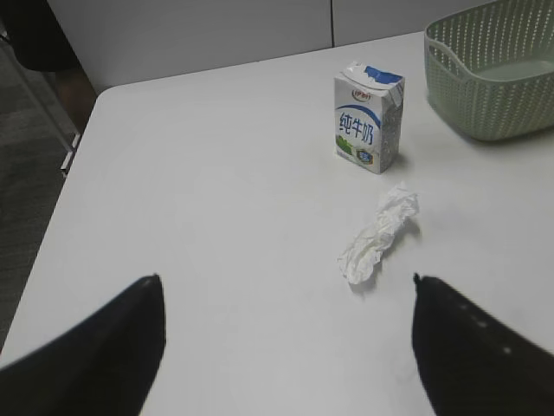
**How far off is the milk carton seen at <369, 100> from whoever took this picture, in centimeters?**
Approximately 41.3 centimeters

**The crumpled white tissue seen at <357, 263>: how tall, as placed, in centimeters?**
Approximately 2.8 centimeters

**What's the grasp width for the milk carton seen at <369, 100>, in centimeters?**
Approximately 6.7 centimeters

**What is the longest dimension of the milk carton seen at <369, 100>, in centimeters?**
Approximately 11.0 centimeters

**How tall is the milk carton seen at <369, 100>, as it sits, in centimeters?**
Approximately 10.5 centimeters

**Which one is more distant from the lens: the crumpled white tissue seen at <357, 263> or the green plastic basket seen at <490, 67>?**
The green plastic basket

